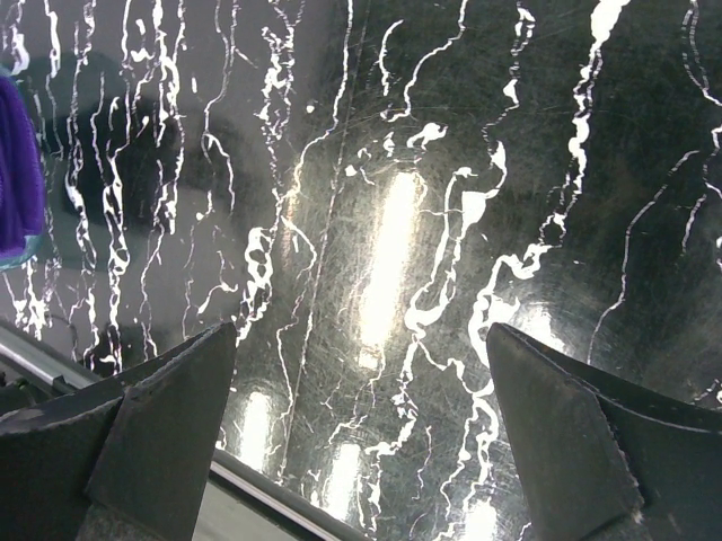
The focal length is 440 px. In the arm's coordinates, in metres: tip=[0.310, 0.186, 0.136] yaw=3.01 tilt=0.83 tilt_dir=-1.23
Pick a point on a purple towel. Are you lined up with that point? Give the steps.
Purple towel: pixel (20, 171)
Going straight down, the gripper lands at: (458, 278)
Offset right in the image ~ -0.381 m
Offset up in the image ~ 0.076 m
Image right, in the arm's axes = (cos(yaw), sin(yaw)) = (cos(3.01), sin(3.01)) = (-0.991, 0.131)
Image up, in the arm's axes = (-sin(yaw), cos(yaw)) = (-0.131, -0.991)
Move = offset right * image right + offset up * image up = -0.381 * (-0.991, 0.131) + 0.076 * (-0.131, -0.991) = (0.368, -0.125) m
Target = tip + move = (0.310, 0.186) + (0.368, -0.125) = (0.678, 0.061) m
Length of the move = sqrt(0.368**2 + (-0.125)**2) = 0.389 m
Lined up (within 0.02 m)? 0.389 >= 0.02, so no
